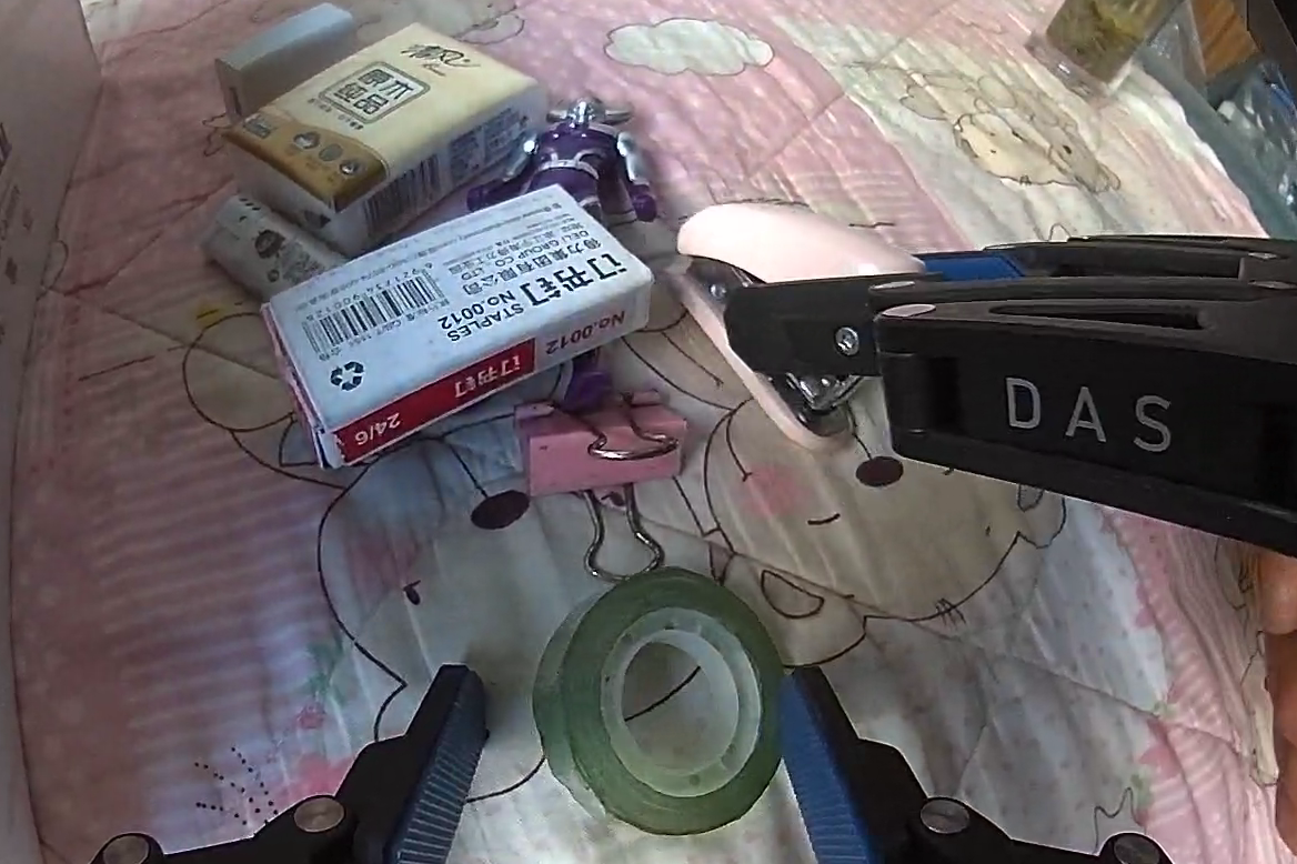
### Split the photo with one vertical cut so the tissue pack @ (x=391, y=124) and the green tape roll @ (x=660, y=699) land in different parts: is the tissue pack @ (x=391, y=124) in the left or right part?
Left.

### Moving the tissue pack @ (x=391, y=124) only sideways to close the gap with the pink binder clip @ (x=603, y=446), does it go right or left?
Right.

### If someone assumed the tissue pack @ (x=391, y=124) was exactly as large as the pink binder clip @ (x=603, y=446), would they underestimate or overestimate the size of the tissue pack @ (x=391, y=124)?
Underestimate.

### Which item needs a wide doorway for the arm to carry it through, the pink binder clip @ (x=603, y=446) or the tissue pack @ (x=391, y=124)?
The tissue pack.

